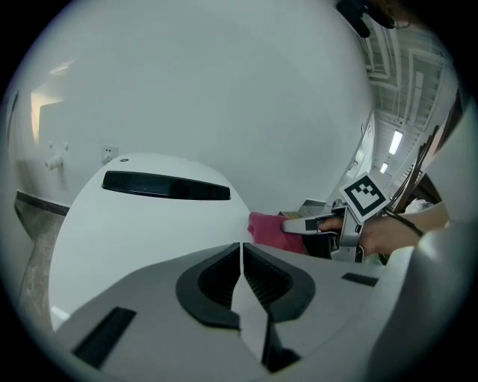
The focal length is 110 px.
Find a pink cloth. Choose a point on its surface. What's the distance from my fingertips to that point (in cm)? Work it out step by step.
Where the fingertips would meet: pixel (247, 242), depth ≈ 11.0 cm
Pink cloth: pixel (264, 227), depth ≈ 23.0 cm
Ahead = object depth − fingertip depth = 23.0 − 11.0 = 12.0 cm
Right of the fingertips ≈ 4.6 cm
Down from the fingertips ≈ 2.5 cm
Distance = √(ahead² + right² + down²) = √(12.0² + 4.6² + 2.5²) = 13.1 cm
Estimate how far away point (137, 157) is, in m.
0.242
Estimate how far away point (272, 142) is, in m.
0.619
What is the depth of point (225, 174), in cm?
60.6
